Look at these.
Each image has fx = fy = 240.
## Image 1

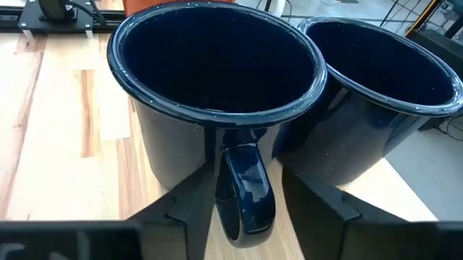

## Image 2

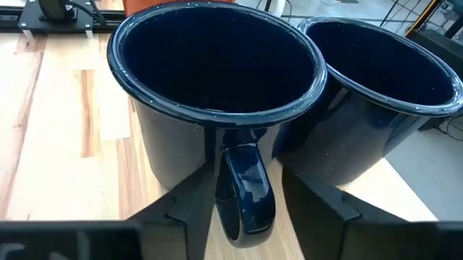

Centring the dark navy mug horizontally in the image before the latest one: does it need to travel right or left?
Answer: Left.
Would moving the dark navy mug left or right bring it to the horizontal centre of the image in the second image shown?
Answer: Left.
